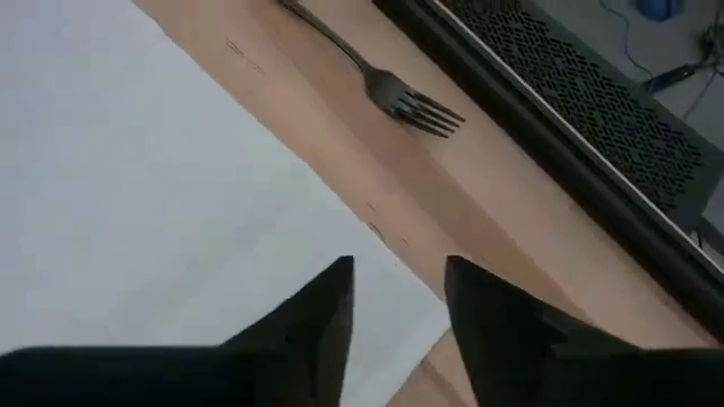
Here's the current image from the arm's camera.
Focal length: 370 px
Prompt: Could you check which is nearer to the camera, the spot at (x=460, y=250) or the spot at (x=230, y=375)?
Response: spot at (x=230, y=375)

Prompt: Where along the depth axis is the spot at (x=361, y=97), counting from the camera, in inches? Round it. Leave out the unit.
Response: 9

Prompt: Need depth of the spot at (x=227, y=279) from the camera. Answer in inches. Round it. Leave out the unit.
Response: 7

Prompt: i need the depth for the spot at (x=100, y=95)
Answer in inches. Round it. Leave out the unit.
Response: 8

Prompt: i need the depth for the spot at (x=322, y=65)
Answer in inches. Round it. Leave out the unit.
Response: 9

